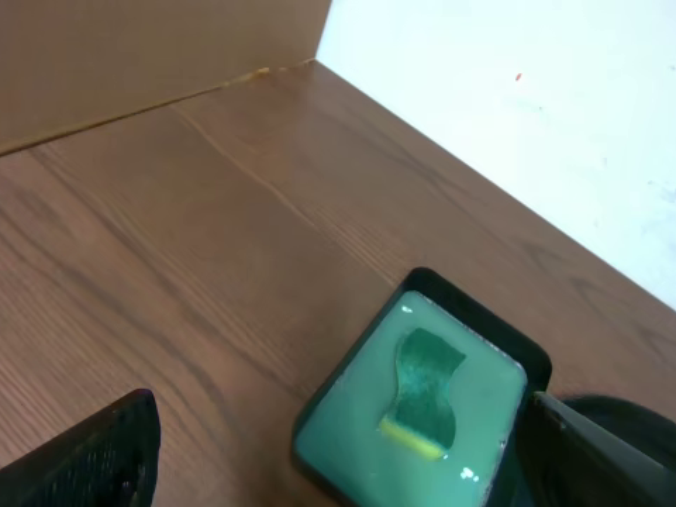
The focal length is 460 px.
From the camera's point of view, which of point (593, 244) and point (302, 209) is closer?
point (302, 209)

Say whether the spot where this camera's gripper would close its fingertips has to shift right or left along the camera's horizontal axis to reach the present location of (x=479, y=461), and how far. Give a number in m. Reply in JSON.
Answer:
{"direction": "right", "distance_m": 0.136}

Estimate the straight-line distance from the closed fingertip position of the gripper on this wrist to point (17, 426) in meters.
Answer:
0.364

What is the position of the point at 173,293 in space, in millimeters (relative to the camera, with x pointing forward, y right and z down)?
(461, -165, 40)

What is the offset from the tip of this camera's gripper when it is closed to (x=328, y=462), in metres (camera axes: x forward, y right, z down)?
(0.299, -0.008, 0.147)

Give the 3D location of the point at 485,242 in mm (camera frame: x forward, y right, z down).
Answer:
(668, 215, -15)

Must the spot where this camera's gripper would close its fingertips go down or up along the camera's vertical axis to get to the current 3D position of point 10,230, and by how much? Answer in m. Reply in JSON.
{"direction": "up", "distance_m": 0.057}

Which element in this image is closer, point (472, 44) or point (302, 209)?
point (302, 209)

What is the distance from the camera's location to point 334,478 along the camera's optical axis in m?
0.387

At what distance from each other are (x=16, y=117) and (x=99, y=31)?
0.133 m

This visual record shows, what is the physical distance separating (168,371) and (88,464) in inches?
14.37

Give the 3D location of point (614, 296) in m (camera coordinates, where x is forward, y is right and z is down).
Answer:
(0.676, 0.413, 0.064)

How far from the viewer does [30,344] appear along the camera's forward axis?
38.8 centimetres

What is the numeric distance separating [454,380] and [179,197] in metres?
0.378

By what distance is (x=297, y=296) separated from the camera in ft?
1.657

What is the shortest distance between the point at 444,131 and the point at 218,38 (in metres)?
0.391

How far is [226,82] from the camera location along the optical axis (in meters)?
0.729

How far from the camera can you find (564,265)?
68.9cm

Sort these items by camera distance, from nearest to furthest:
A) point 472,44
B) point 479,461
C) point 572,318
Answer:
point 479,461, point 572,318, point 472,44

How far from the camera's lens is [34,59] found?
1.575ft

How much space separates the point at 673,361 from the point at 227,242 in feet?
2.027

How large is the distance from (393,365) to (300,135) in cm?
39.1

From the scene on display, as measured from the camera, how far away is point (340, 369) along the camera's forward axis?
44.8 centimetres

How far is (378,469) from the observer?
0.402 meters

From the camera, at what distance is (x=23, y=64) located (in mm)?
475

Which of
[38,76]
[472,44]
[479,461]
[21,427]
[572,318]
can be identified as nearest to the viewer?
[21,427]
